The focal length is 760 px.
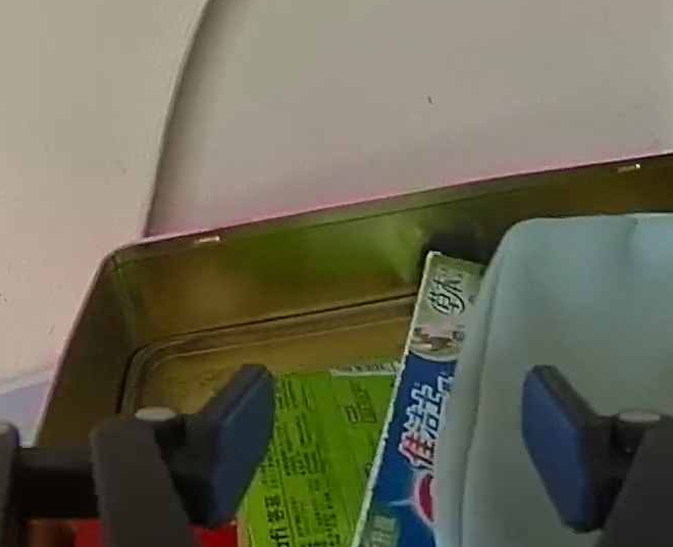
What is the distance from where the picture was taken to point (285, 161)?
38.4 centimetres

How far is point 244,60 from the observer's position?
1.149 ft

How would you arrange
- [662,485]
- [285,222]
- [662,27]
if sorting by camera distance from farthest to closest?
[662,27] > [285,222] > [662,485]

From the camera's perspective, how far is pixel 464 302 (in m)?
0.31

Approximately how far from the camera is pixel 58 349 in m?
0.38

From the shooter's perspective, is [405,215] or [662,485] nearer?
[662,485]

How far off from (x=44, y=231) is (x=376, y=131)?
0.18 metres

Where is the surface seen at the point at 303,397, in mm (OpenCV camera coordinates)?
(-13, 48, 294)

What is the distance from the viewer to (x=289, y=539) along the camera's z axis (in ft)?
0.75

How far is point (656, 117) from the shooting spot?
1.553ft

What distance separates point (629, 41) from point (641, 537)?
1.407ft

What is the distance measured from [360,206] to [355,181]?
6.1 centimetres

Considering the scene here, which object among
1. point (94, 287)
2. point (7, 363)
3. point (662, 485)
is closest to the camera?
point (662, 485)

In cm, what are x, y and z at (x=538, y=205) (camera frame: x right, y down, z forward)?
(9.6, -3.2, 35.4)

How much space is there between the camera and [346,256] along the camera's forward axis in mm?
361

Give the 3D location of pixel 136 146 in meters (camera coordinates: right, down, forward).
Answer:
(-0.095, -0.059, 0.349)

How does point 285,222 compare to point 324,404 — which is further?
point 285,222

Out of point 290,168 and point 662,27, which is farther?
point 662,27

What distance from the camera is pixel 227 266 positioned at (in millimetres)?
354

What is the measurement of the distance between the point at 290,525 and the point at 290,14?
232 millimetres

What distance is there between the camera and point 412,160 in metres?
0.41

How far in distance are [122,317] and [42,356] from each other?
2.71 inches

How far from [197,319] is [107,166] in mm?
85
